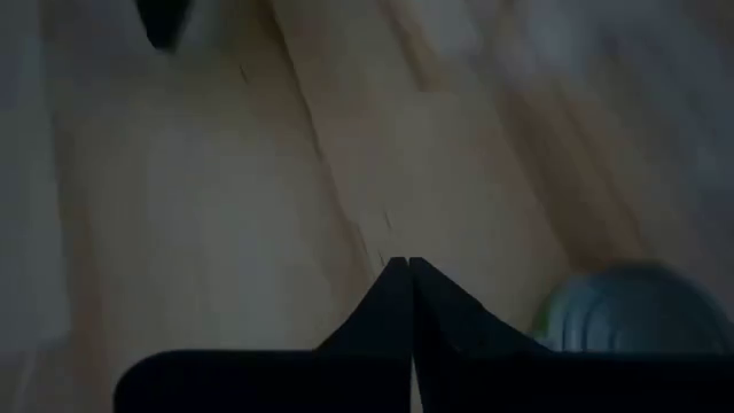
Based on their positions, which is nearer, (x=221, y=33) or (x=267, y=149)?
(x=267, y=149)

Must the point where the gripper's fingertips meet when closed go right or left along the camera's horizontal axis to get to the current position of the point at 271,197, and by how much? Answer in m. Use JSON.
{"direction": "left", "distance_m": 0.066}

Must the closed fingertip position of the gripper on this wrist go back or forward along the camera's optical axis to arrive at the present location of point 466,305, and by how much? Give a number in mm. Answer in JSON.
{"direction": "back", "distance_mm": 36}

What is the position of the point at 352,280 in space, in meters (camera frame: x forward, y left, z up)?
(0.196, 0.009, -0.038)

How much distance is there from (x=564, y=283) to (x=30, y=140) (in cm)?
30.9

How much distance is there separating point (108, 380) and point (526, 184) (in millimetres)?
242

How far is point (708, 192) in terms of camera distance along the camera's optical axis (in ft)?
0.782

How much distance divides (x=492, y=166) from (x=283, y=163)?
12.6 centimetres

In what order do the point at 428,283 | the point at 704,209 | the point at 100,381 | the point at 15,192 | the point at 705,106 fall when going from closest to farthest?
the point at 428,283, the point at 100,381, the point at 15,192, the point at 704,209, the point at 705,106

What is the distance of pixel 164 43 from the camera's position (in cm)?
19.4

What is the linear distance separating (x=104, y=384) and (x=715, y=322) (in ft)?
1.036

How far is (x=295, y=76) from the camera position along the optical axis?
23.8 cm

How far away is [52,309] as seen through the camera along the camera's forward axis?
0.176 metres

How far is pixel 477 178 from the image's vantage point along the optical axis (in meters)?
0.225

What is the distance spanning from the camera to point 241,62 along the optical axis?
0.781 feet

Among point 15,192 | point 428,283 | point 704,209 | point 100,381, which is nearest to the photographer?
point 428,283

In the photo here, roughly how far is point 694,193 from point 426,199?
0.582 feet

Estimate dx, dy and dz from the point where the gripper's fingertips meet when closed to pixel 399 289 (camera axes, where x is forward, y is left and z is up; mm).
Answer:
(-28, 4, 1)

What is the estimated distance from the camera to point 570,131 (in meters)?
0.244

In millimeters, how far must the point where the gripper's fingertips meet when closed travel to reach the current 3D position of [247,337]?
110

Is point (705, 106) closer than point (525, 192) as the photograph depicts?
No

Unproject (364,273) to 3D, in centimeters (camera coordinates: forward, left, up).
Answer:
(19.8, 0.3, -3.4)

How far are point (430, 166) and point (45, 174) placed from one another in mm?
214

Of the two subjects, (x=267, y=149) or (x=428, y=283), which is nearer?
(x=428, y=283)

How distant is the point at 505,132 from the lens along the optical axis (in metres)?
0.239

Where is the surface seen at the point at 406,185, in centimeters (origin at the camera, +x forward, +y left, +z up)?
(21.9, -2.1, 1.4)

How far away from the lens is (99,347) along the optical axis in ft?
0.566
